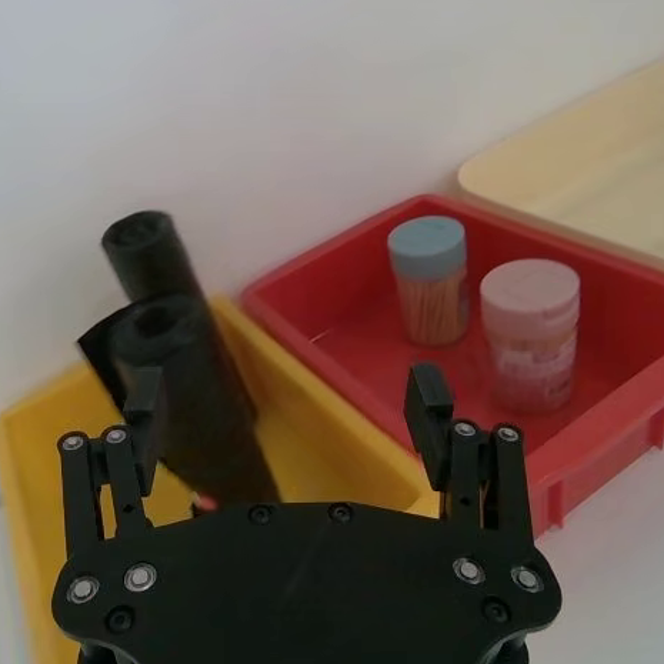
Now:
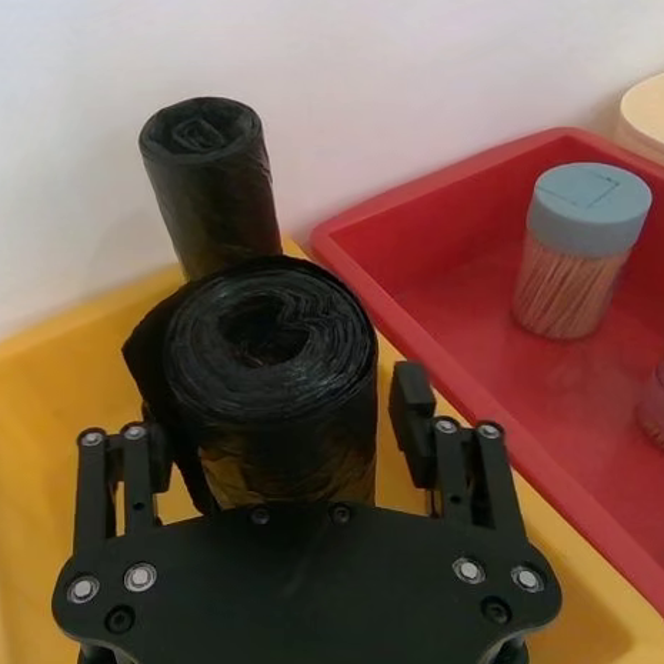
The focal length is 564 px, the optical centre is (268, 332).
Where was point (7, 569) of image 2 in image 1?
[38, 531]
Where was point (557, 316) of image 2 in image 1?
[429, 328]
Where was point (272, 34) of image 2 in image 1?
[187, 166]
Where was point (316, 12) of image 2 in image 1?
[215, 148]
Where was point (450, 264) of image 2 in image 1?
[359, 305]
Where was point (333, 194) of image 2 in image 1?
[255, 265]
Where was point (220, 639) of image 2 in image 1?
on the gripper
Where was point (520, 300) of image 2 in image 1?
[404, 321]
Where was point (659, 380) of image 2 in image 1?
[486, 357]
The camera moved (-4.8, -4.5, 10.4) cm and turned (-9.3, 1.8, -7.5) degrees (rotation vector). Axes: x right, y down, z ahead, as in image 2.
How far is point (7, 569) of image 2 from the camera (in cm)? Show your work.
Same point in image 1: (38, 531)
Lens distortion: small
With the camera's turn undone = (38, 531) rotated by (9.3, -1.8, 7.5) degrees = (9, 404)
Shift in y = 404 - 569 = -165 px
Pixels from centre = 404 - 332 = 72 px
Depth = (focal length * move down - pixels from centre * move ahead) / shift = (564 * (-4.5) - 72 * 10.4) / (-165) = (-2538 - 748.8) / (-165) = -3286.8 / (-165) = 19.9 cm
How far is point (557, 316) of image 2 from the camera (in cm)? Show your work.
Same point in image 1: (429, 328)
Lens distortion: small
With the camera's turn undone = (429, 328) rotated by (9.3, -1.8, 7.5) degrees = (417, 256)
Shift in x = 417 - 557 = -140 px
Pixels from centre = 417 - 268 = 149 px
Depth = (focal length * move right - pixels from centre * move ahead) / shift = (564 * (-4.8) - 149 * 10.4) / (-140) = (-2707.2 - 1549.6) / (-140) = -4256.8 / (-140) = 30.4 cm
